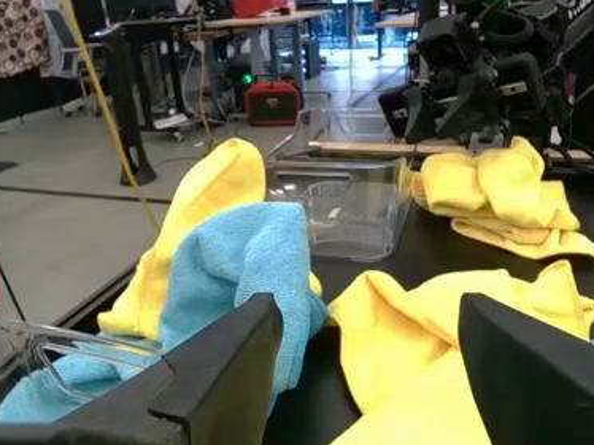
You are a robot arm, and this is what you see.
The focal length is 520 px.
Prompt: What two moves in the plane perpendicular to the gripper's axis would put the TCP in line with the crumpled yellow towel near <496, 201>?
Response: right by 6.2 in, then down by 3.4 in

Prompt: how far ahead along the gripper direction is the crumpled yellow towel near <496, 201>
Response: 15.4 in

